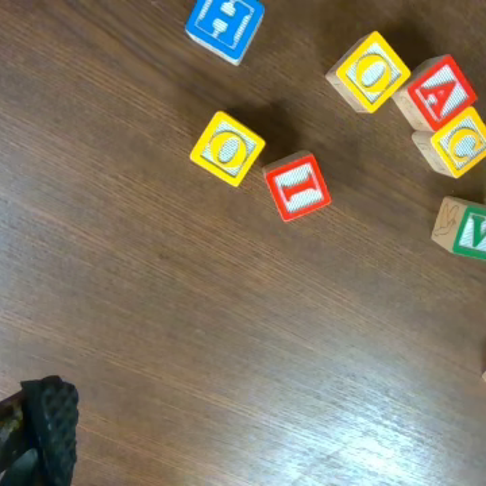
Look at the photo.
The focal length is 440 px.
- Which of the green-faced cube at (470,228) or the blue cube at (224,22) would come nearer the other if slid rightward in the camera's view?
(A) the green-faced cube
(B) the blue cube
- B
- If this photo were flipped vertically, which side would the green-faced cube at (470,228) be on, left or right?
(A) right
(B) left
- A
